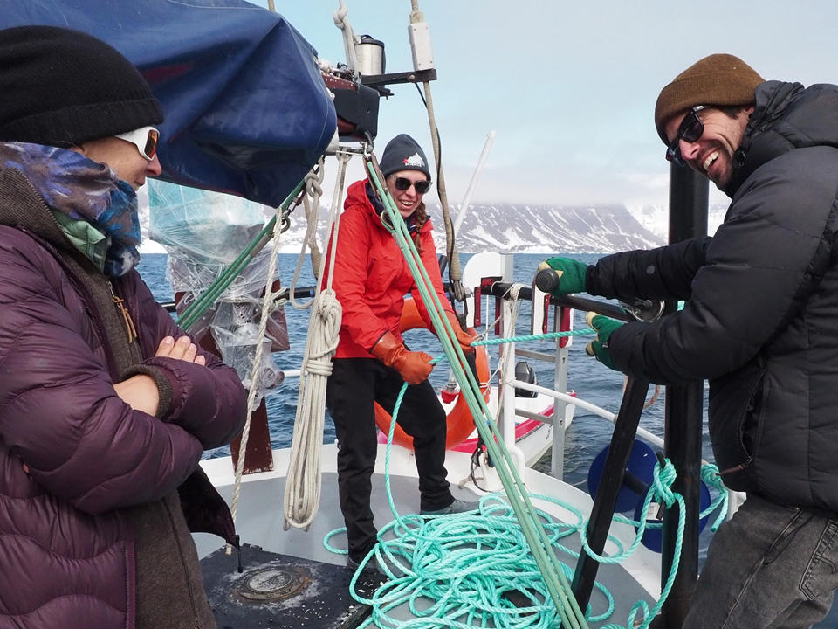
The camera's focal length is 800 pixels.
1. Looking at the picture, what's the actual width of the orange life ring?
0.66 meters
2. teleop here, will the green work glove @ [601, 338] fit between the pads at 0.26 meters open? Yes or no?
yes
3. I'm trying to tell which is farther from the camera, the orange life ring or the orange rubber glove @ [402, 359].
the orange life ring
